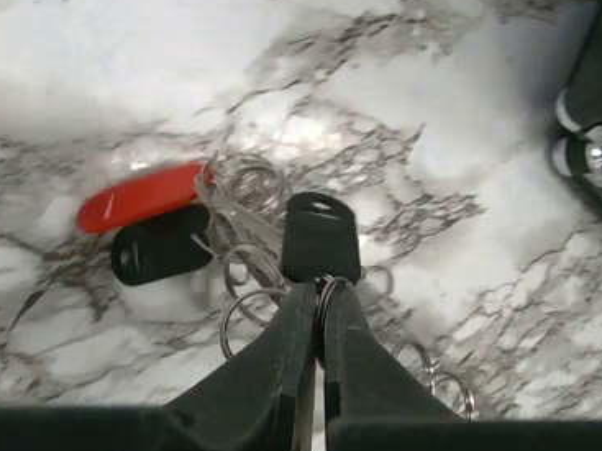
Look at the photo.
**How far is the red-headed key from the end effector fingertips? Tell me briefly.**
3.6 inches in a straight line.

